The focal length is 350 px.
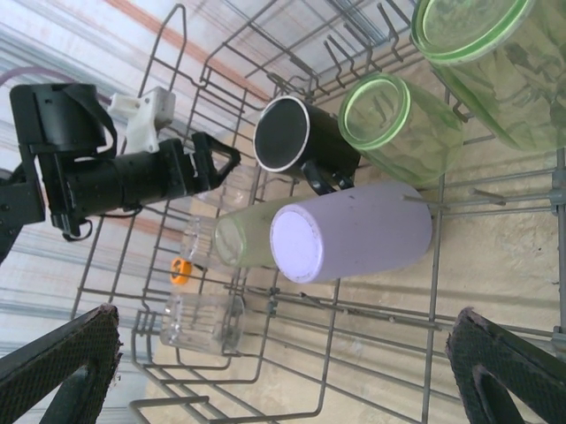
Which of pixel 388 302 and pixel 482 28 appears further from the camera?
pixel 388 302

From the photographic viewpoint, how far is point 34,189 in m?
0.302

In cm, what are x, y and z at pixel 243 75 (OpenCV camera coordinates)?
(-7.1, -25.7, 66.3)

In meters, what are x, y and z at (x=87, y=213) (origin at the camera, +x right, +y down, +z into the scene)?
(-0.184, 0.003, 0.331)

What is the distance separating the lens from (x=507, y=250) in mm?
289

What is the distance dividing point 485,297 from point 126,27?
2.172 ft

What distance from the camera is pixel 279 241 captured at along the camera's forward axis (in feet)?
0.889

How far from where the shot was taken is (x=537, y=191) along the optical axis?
0.937 ft

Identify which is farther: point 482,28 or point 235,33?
point 235,33

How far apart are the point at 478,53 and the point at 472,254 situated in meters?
0.191

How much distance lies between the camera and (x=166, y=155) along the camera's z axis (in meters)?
0.385

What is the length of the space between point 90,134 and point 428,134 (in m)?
0.296

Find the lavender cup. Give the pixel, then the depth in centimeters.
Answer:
(354, 231), 24.9 centimeters

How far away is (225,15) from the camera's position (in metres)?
0.535

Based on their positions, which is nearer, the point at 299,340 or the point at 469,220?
the point at 469,220

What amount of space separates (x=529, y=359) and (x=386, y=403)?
12.25 inches

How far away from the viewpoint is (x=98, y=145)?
0.332 metres

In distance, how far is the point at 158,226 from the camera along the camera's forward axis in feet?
2.827
